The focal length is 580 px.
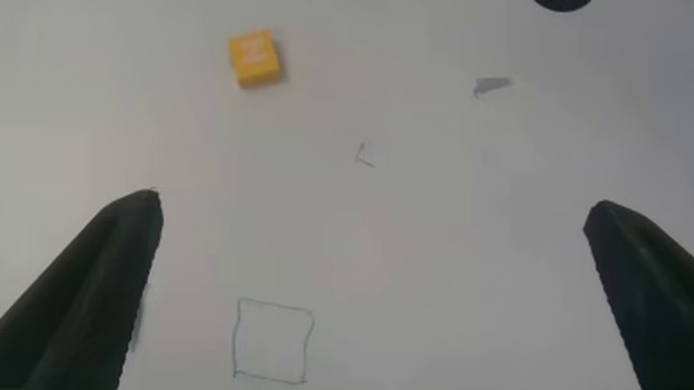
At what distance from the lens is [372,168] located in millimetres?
399

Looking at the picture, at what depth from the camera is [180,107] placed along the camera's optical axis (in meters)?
0.396

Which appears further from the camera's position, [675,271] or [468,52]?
[468,52]

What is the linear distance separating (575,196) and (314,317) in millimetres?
200

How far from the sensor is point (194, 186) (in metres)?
0.385

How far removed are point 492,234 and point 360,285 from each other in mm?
97

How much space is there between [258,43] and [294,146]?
0.237ft

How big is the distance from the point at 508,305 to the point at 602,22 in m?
0.221

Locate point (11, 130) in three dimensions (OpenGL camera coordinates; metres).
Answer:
(-0.225, 0.043, -0.382)

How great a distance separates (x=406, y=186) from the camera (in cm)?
39.8

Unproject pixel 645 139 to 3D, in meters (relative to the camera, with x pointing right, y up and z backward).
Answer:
(0.212, 0.039, -0.421)

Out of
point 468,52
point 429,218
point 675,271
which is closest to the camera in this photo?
point 675,271

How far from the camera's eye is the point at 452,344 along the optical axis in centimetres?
37.8

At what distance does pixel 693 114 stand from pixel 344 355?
305mm

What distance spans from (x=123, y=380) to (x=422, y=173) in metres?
0.239

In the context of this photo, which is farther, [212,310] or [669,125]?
[669,125]

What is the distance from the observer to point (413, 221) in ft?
1.291

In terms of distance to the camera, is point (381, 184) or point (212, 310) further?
point (381, 184)

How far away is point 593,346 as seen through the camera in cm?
38.6

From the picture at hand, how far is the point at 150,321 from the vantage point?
0.364 m

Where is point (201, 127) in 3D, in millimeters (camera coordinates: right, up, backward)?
(-99, 45, -394)

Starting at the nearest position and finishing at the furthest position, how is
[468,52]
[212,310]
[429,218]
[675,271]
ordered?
[675,271], [212,310], [429,218], [468,52]

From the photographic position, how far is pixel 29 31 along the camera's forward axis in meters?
0.398
